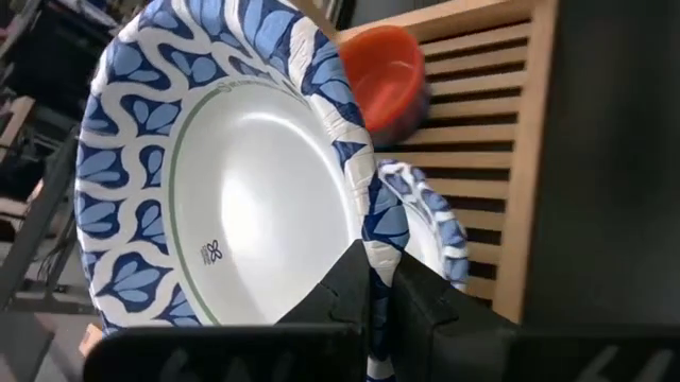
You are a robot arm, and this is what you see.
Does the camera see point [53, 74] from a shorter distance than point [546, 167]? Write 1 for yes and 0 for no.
0
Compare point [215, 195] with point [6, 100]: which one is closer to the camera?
Point [215, 195]
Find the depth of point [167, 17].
Approx. 0.135 m
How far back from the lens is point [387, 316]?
Approx. 0.086 m
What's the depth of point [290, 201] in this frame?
Approx. 0.153 m
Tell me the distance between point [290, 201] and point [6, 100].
Approx. 3.208 m
